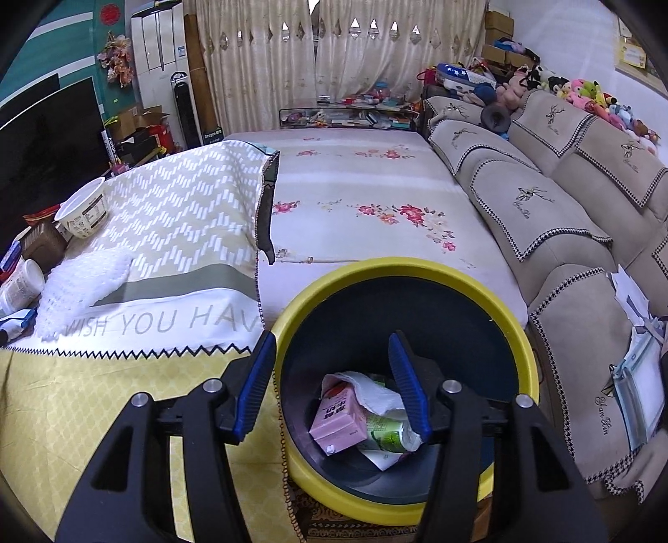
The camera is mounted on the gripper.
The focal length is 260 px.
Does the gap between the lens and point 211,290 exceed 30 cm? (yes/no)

No

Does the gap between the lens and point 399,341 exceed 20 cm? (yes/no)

No

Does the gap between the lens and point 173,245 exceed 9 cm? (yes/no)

Yes

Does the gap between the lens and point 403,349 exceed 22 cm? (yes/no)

No

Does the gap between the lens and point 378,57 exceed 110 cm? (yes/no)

Yes

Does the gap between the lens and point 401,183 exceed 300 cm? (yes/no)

No

